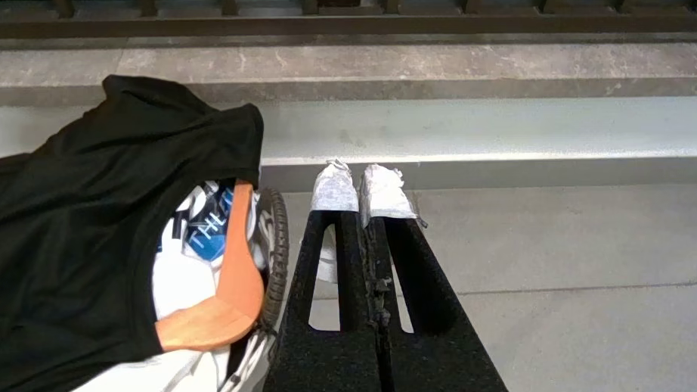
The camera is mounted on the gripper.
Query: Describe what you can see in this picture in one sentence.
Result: A black gripper with pale wrapped fingertips points over a light tiled floor, beside a basket of clothes with a dark garment draped over it and a stone ledge beyond.
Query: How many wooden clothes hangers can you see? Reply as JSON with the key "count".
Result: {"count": 1}
Query: Report the depth difference of the point at <561, 172> with respect to the point at <238, 63>.
Result: About 213 millimeters.
Query: Check whether the distance from the camera to the point at <428, 163> is below 1900 millimeters.
Result: Yes.
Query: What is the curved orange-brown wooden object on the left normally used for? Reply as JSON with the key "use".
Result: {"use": "hanging up clothes"}
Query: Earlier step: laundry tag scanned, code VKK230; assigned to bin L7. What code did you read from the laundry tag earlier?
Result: The laundry tag's code was VKK230.
